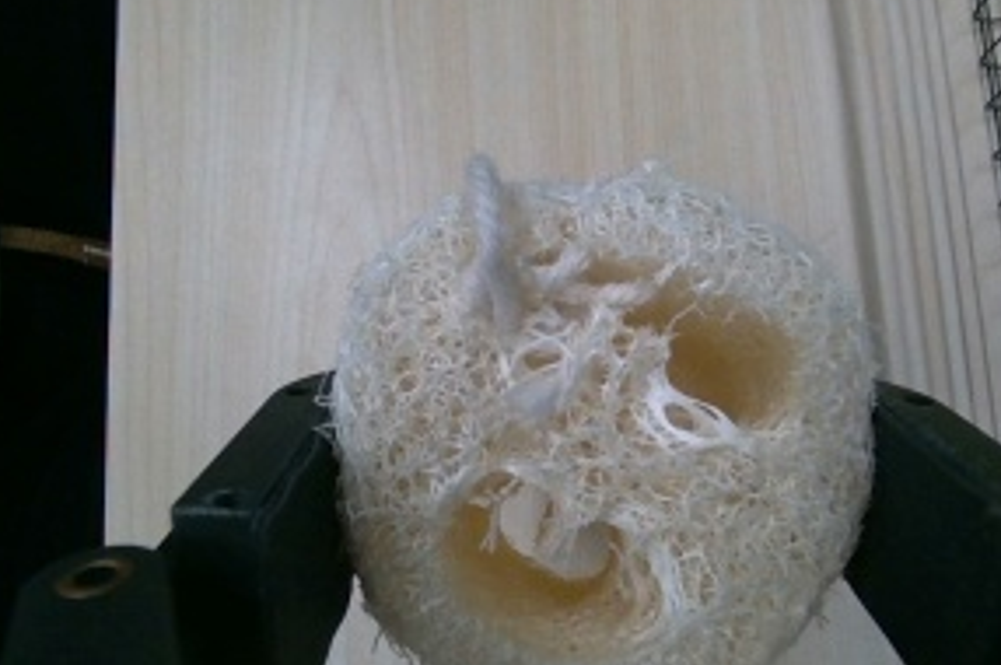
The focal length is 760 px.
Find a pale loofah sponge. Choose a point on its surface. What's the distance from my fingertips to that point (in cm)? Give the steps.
Where the fingertips would meet: at (580, 408), depth ≈ 11.2 cm
Pale loofah sponge: at (600, 390), depth ≈ 7.8 cm
Forward = object depth - fingertip depth = 7.8 - 11.2 = -3.4 cm
Right of the fingertips ≈ -0.1 cm
Down from the fingertips ≈ -0.4 cm
Straight-line distance = sqrt(forward^2 + right^2 + down^2) = sqrt((-3.4)^2 + (-0.1)^2 + (-0.4)^2) = 3.4 cm
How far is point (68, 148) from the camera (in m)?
0.319
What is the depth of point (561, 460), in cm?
7.7
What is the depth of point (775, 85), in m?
0.208
